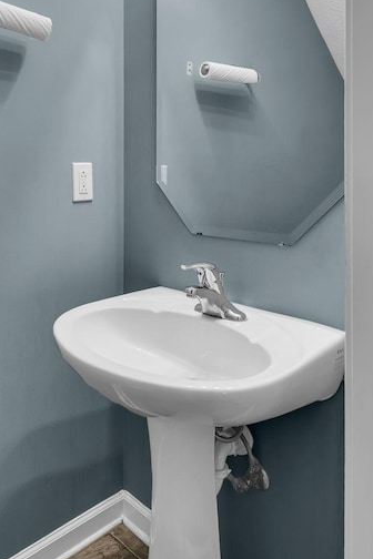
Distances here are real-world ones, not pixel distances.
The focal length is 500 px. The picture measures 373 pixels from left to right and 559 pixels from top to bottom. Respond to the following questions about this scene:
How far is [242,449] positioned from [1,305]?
0.69 m

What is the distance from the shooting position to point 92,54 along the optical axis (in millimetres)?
1426

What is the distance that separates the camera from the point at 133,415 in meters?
1.70

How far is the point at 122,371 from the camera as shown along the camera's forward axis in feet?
3.05

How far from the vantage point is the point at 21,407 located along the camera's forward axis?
144 cm

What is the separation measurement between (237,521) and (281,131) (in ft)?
3.28

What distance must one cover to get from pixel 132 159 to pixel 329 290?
75 centimetres

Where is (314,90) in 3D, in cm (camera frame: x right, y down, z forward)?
(29, -42, 109)

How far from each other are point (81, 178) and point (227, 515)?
99 centimetres

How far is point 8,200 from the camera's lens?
1.30 metres

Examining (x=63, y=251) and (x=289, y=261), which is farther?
(x=63, y=251)

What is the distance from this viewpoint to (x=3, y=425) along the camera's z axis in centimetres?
141

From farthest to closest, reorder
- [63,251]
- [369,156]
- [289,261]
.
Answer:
[63,251] → [289,261] → [369,156]

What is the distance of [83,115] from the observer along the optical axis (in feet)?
4.72

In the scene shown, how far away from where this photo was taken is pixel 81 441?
63.9 inches

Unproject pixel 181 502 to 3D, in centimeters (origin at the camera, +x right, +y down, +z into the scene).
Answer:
(-2, 45, 118)

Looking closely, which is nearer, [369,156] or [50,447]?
[369,156]

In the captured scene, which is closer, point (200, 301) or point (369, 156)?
point (369, 156)

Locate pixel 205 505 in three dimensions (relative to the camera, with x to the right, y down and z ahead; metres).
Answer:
(0.03, 0.46, 1.19)

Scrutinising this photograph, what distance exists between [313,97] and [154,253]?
67 centimetres

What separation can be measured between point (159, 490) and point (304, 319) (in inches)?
19.2

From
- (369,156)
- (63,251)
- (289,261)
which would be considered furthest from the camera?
(63,251)

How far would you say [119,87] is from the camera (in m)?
1.53
